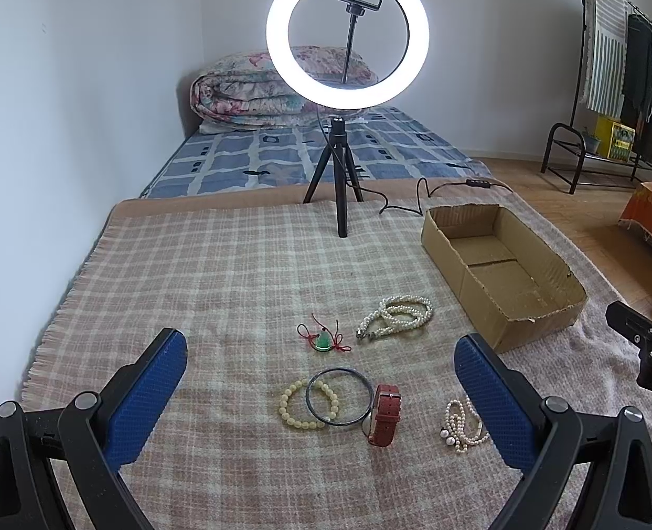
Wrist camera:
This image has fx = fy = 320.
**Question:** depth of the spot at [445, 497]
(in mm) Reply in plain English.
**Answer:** From the viewpoint of this photo, the spot at [445, 497] is 228 millimetres away.

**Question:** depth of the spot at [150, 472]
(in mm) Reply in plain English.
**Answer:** From the viewpoint of this photo, the spot at [150, 472] is 236 millimetres away.

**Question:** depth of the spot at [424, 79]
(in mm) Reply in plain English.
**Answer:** From the viewpoint of this photo, the spot at [424, 79] is 1582 millimetres away.

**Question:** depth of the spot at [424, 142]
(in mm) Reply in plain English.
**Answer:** From the viewpoint of this photo, the spot at [424, 142] is 1103 millimetres away.

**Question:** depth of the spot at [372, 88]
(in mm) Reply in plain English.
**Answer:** From the viewpoint of this photo, the spot at [372, 88] is 464 millimetres away.

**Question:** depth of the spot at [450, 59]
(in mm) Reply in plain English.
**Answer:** From the viewpoint of this photo, the spot at [450, 59] is 1509 millimetres away.

